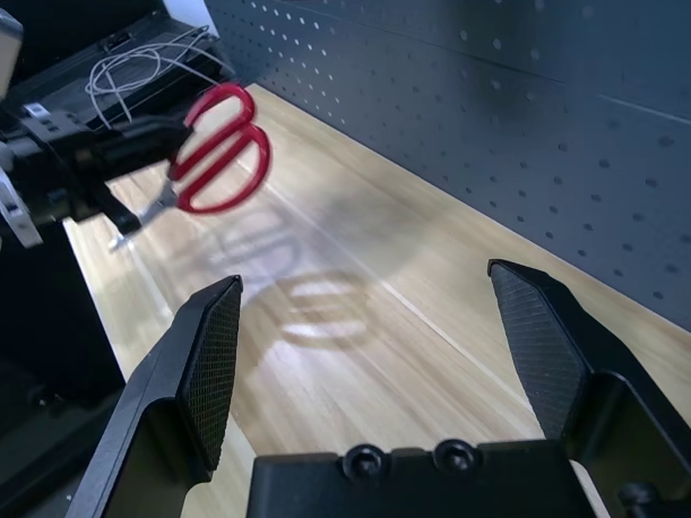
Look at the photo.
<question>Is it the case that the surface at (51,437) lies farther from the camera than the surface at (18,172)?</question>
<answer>Yes</answer>
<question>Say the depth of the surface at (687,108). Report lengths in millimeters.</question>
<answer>186</answer>
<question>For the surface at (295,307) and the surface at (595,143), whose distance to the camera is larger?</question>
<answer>surface at (295,307)</answer>
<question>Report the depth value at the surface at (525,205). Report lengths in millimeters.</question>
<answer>295</answer>
